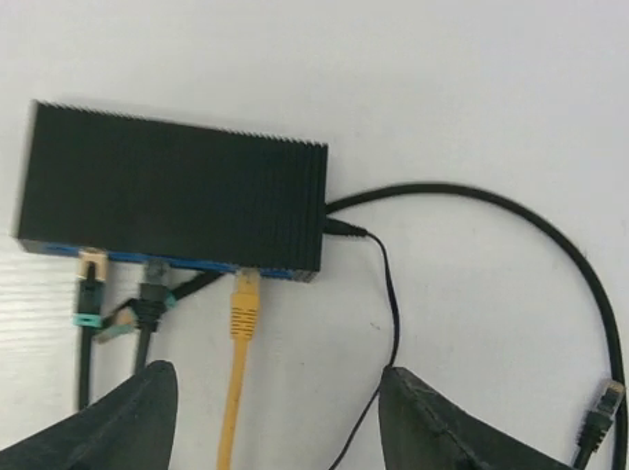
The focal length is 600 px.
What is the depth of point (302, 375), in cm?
32.2
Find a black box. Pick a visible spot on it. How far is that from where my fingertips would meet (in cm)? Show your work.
Where the fingertips would meet: pixel (276, 375), depth ~ 14.9 cm
Black box: pixel (193, 195), depth ~ 28.6 cm
Ahead = object depth - fingertip depth = 28.6 - 14.9 = 13.7 cm
Right of the fingertips ~ -4.3 cm
Down from the fingertips ~ -6.9 cm
Straight-line distance = sqrt(ahead**2 + right**2 + down**2) = sqrt(13.7**2 + (-4.3)**2 + (-6.9)**2) = 15.9 cm
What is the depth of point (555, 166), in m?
0.35
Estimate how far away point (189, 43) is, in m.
0.31
